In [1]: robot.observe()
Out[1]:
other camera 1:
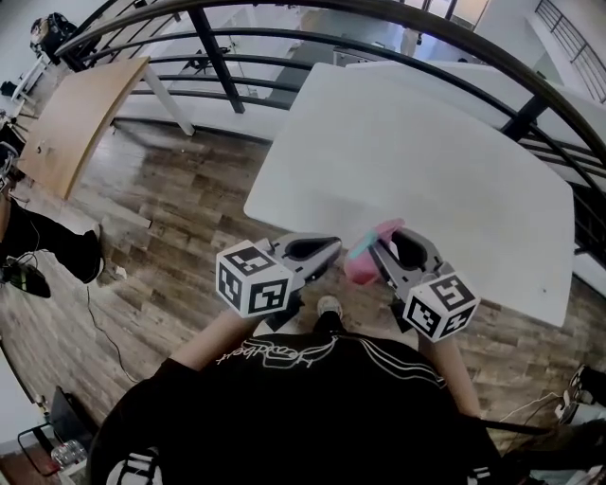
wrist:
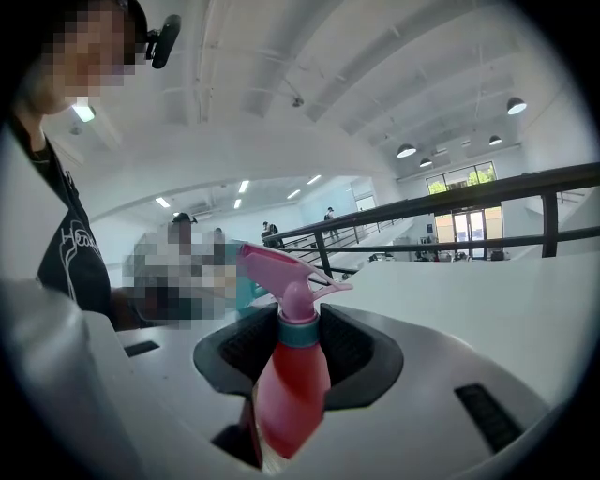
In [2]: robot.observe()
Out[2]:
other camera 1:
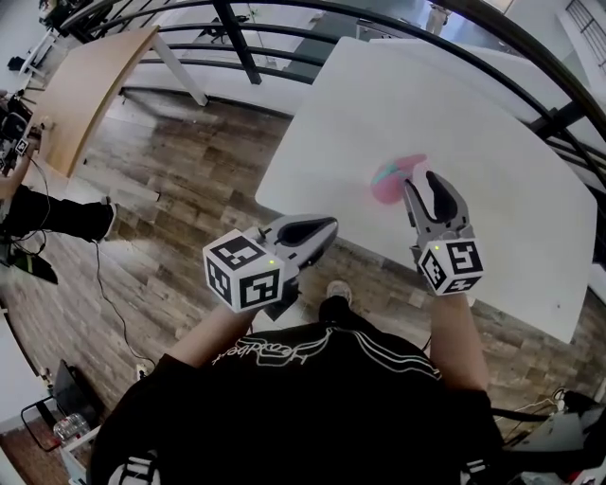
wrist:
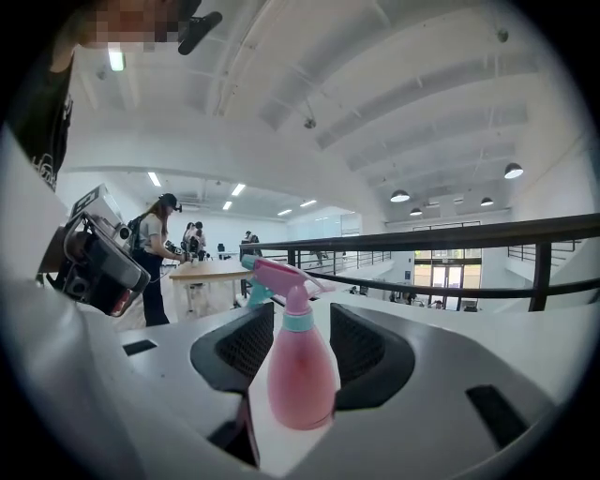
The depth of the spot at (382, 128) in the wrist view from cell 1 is 3.50 m.
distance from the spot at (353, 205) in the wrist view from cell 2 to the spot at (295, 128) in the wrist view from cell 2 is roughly 2.98 m
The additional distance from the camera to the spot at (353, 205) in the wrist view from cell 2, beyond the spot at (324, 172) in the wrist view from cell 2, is 0.80 m.
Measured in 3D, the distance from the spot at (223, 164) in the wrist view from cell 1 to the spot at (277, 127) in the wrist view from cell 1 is 1.59 m.
